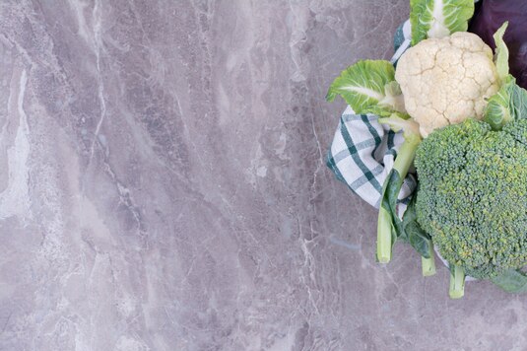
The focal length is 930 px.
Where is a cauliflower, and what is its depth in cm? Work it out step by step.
Position in the image: (447, 80)
Opposite edges: (405, 107), (492, 50)
Size in the image = √((492 − 405)² + (107 − 50)²) = 104 px
Actual size ≈ 10.8 cm
Distance = focal length × actual size ÷ size in the image = 930 × 10.8 ÷ 104 = 96.6 cm
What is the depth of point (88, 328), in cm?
117.1
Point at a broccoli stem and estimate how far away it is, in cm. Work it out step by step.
Position in the image: (383, 212)
Opposite edges: (378, 261), (411, 134)
Size in the image = √((411 − 378)² + (261 − 134)²) = 131 px
Actual size ≈ 14.3 cm
Distance = focal length × actual size ÷ size in the image = 930 × 14.3 ÷ 131 = 101.5 cm
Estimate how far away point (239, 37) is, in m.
1.140
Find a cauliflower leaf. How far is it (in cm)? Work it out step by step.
Position in the image: (507, 92)
Opposite edges: (503, 23), (508, 121)
Size in the image = √((508 − 503)² + (121 − 23)²) = 98 px
Actual size ≈ 10.0 cm
Distance = focal length × actual size ÷ size in the image = 930 × 10.0 ÷ 98 = 94.9 cm
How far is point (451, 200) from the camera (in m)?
0.947
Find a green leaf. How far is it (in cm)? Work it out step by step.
Position in the image: (369, 89)
Opposite edges: (335, 79), (403, 99)
Size in the image = √((403 − 335)² + (99 − 79)²) = 71 px
Actual size ≈ 7.8 cm
Distance = focal length × actual size ÷ size in the image = 930 × 7.8 ÷ 71 = 102.2 cm
